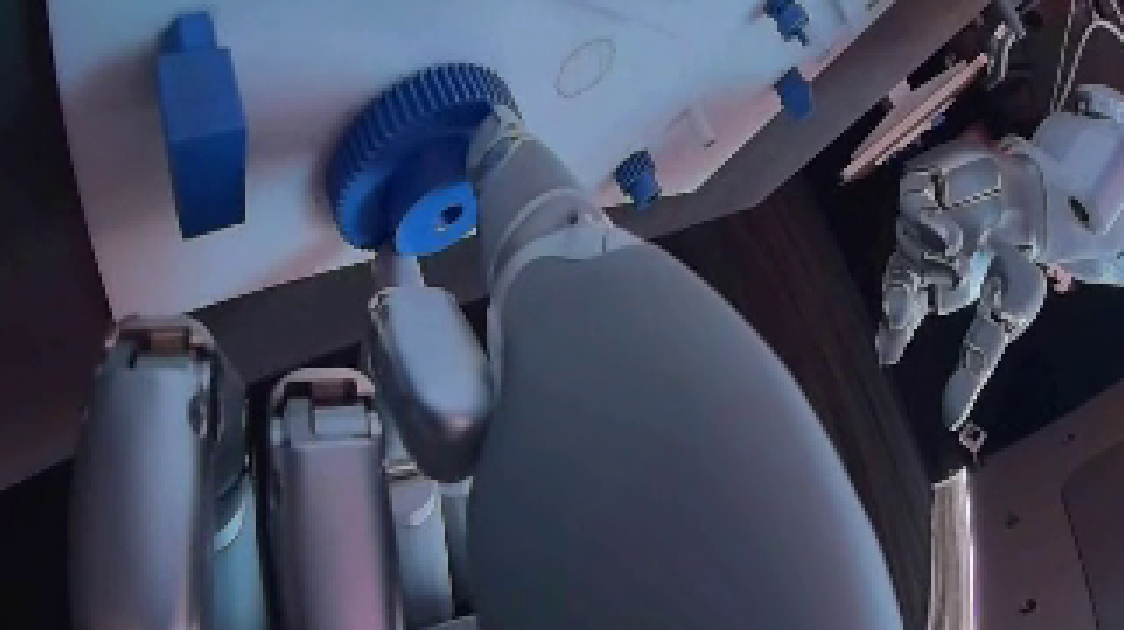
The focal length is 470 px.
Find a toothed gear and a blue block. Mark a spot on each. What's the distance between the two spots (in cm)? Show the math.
Toothed gear: pixel (418, 159), depth ~ 11.9 cm
Blue block: pixel (201, 124), depth ~ 5.7 cm
Gap across the image ~ 2.3 cm
Depth gap = 11.9 - 5.7 = 6.2 cm
Total distance = sqrt(gap across the image**2 + depth gap**2) = sqrt(2.3**2 + 6.2**2) = 6.6 cm
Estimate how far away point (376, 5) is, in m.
0.085
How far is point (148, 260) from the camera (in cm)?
10.0
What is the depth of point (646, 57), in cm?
16.0
